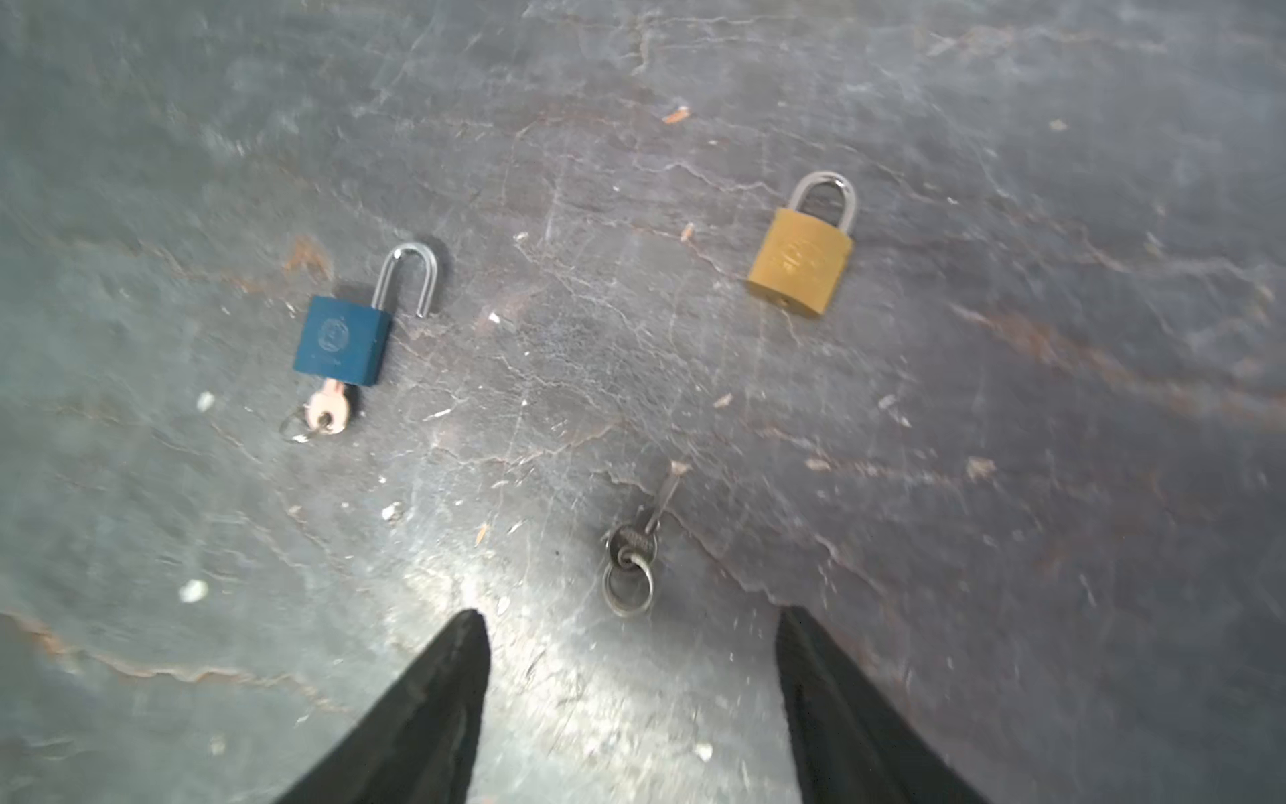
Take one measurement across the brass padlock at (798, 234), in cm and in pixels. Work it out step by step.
True size ~ 2.4 cm
Edges: (772, 223), (847, 256)
Size in the image = sqrt((847 - 772)**2 + (256 - 223)**2) = 82 px
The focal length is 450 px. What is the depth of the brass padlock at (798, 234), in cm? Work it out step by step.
Distance = focal length * true size / size in the image = 450 * 2.4 / 82 = 13.2 cm
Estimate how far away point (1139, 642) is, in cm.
12.5
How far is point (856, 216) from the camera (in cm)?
14.5
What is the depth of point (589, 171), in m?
0.16
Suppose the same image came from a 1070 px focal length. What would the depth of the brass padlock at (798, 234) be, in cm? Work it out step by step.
Distance = focal length * true size / size in the image = 1070 * 2.4 / 82 = 31.3 cm
